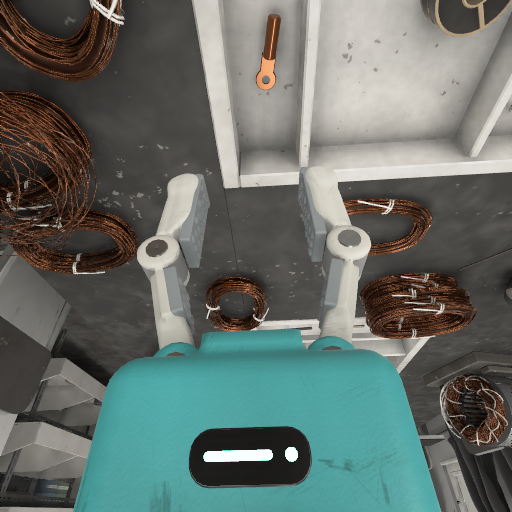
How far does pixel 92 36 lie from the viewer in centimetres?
26.4

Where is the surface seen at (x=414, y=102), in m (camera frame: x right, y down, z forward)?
(0.198, -0.192, 0.396)

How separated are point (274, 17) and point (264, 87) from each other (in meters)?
0.072

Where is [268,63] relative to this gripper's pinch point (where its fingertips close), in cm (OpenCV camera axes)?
(1.5, -19.7, 23.8)

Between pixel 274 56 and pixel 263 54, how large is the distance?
0.012 m

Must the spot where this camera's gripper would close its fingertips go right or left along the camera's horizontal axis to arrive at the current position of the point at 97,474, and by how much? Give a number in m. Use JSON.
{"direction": "left", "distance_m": 0.024}

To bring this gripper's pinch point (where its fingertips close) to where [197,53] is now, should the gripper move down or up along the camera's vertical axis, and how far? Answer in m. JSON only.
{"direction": "up", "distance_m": 0.173}

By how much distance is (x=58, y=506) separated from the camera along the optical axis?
220.0 centimetres

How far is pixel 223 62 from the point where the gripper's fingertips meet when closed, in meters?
0.252

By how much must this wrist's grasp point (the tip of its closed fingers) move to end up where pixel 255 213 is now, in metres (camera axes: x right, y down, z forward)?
(0.000, -0.042, 0.345)

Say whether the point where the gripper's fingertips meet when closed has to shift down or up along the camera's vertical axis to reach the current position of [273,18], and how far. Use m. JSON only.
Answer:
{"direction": "up", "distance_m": 0.217}

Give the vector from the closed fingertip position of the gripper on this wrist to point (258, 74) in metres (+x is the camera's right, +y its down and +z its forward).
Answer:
(0.004, -0.189, 0.247)

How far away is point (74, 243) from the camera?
507 millimetres

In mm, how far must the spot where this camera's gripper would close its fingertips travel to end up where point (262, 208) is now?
341

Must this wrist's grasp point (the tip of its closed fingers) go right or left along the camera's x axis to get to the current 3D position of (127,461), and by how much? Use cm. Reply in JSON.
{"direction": "left", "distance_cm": 1.9}

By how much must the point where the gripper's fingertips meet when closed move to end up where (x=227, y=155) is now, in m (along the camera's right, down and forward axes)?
(-0.033, -0.102, 0.266)

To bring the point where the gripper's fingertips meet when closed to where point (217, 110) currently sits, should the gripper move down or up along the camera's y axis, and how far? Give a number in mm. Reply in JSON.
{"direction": "up", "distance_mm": 137}

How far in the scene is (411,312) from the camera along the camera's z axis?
21.32 inches

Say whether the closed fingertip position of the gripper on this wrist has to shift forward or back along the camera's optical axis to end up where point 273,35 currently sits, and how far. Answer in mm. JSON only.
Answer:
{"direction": "forward", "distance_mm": 208}
